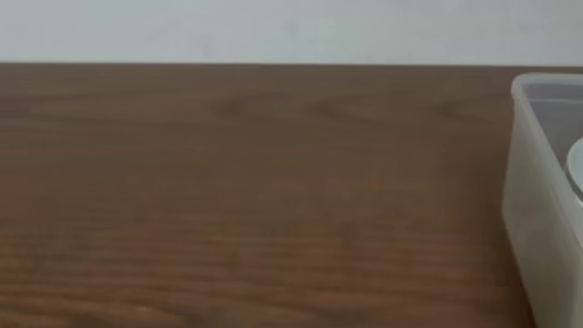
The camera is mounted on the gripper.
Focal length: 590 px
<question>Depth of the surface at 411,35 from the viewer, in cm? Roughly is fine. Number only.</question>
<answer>60</answer>
